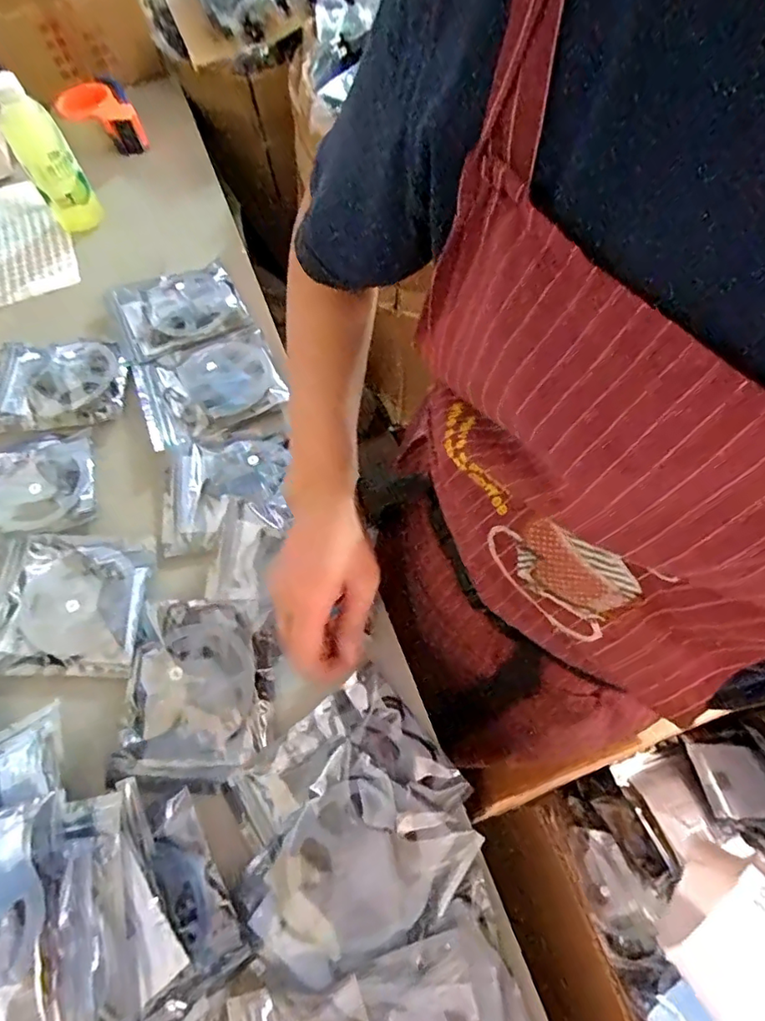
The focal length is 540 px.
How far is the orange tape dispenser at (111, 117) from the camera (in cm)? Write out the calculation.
Edge pixels: (60, 93), (148, 148)
Physical size ≈ 15.4 cm
Size in the image = sqrt((148 - 60)^2 + (148 - 93)^2) = 104 px
Depth = focal length * physical size / size in the image = 540 * 15.4 / 104 = 80.0 cm
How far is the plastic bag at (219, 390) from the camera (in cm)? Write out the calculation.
Edge pixels: (141, 409), (276, 367)
Physical size ≈ 15.2 cm
Size in the image = sqrt((276 - 141)^2 + (409 - 367)^2) = 141 px
Depth = focal length * physical size / size in the image = 540 * 15.2 / 141 = 58.2 cm
